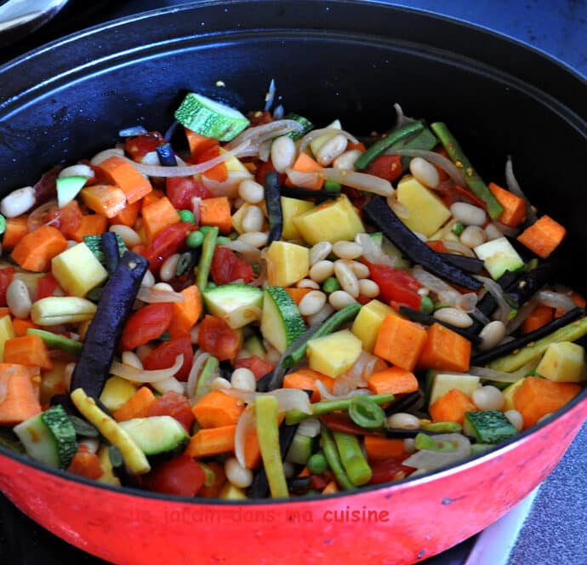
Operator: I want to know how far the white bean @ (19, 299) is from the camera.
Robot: 0.43 meters
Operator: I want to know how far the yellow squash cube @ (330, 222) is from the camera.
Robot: 0.46 meters
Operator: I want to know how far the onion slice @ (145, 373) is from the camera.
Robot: 0.41 meters
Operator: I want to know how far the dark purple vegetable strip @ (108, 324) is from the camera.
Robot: 0.42 meters
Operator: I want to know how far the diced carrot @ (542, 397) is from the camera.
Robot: 0.40 meters
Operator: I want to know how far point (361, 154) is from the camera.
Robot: 0.48 meters
